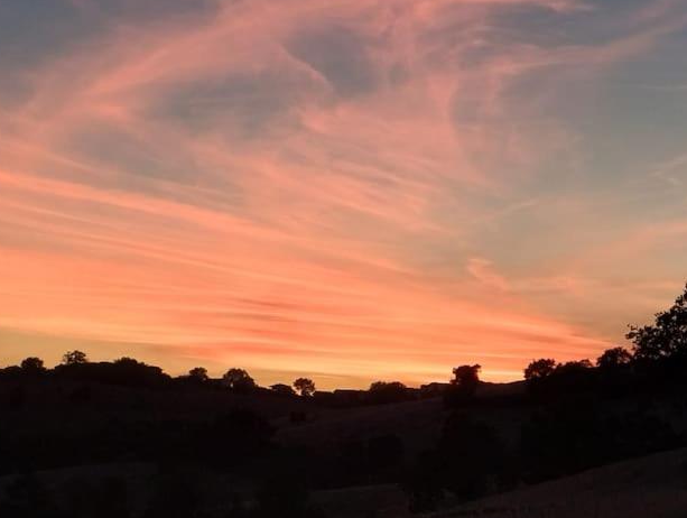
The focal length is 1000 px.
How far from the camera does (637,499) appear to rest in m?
27.6

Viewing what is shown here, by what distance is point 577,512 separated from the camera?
23.2m

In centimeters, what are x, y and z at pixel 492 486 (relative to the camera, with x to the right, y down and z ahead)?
(913, 1390, 6073)

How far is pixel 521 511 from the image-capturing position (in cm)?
3061

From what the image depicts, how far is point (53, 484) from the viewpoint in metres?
67.1

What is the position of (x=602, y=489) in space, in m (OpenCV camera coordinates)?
(10.47, 9.32, 40.08)

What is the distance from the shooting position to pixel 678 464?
4348 cm

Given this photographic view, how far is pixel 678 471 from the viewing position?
4220cm

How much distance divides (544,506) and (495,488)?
93.4ft

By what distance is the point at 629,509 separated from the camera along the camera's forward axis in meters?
22.0

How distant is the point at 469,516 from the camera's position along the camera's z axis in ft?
111

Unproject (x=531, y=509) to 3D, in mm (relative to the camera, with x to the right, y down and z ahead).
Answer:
(5916, 7873, 31135)

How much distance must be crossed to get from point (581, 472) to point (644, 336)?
16573mm

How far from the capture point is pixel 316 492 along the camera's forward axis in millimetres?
65403
